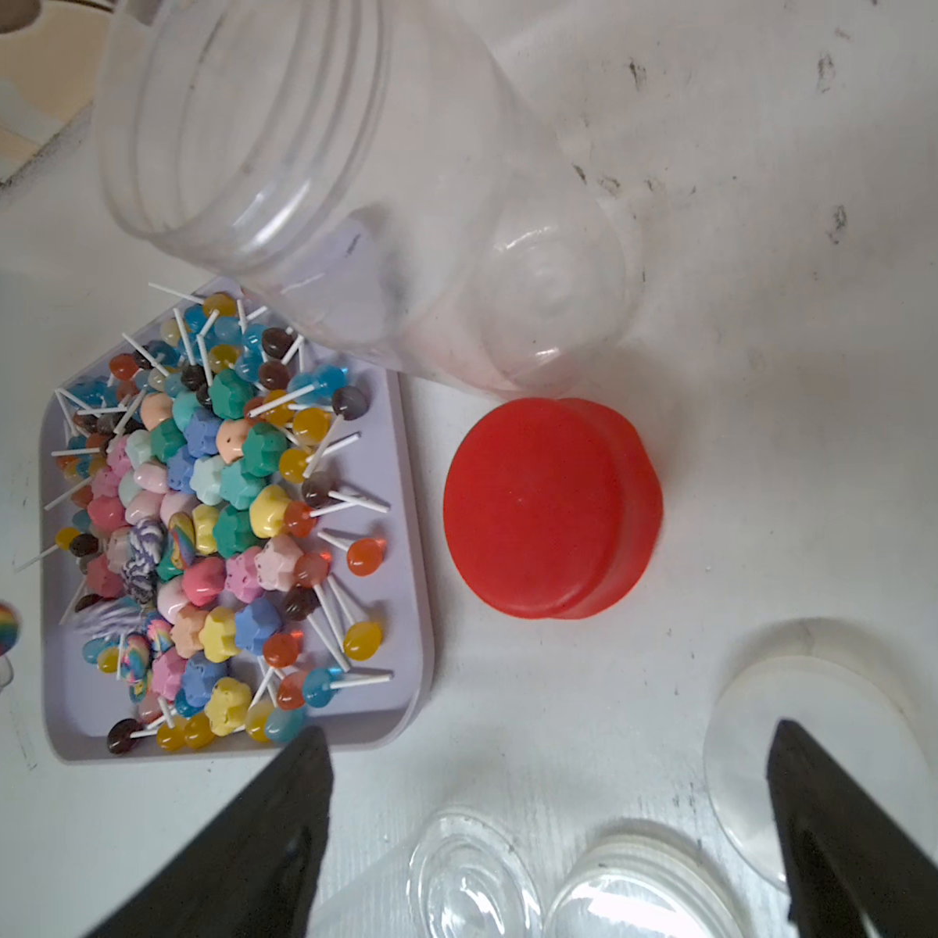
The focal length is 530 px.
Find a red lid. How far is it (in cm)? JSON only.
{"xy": [552, 483], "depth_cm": 15.7}
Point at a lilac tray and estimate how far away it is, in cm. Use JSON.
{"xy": [370, 714], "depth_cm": 21.6}
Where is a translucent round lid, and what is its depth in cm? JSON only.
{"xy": [641, 890], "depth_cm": 16.6}
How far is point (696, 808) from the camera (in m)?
0.161
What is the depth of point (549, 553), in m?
0.156
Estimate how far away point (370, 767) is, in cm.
21.8
